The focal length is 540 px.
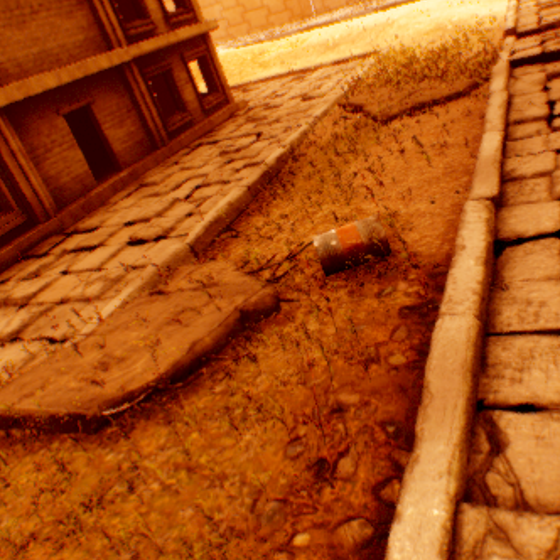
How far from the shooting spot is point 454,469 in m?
3.48

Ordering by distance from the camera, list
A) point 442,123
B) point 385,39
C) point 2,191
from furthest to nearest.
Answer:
point 385,39
point 2,191
point 442,123

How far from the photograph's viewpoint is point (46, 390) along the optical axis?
246 inches

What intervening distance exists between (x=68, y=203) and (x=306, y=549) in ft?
42.7

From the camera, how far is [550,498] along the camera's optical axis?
321 cm

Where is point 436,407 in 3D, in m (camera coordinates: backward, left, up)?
(-3.92, -1.16, -0.91)

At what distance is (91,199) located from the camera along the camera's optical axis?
48.4ft

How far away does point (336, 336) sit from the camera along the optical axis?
5.44 metres

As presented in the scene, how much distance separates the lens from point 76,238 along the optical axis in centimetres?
1308

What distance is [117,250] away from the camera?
11.2 m

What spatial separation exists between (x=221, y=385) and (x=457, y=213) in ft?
12.8

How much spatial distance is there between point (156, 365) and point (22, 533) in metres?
1.59

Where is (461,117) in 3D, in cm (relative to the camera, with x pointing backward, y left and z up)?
(-1134, -407, 365)

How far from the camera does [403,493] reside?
3451 millimetres

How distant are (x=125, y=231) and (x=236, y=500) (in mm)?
9294

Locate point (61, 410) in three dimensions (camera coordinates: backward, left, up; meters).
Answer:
(-5.57, 2.01, -1.19)

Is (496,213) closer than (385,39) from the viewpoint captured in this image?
Yes

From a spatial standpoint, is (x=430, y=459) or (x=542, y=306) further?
(x=542, y=306)

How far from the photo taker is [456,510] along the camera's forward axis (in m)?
3.28

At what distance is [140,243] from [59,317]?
239 centimetres

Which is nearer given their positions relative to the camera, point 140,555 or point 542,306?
point 140,555

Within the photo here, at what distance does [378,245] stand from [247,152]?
903 centimetres

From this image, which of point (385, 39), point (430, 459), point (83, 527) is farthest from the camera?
point (385, 39)
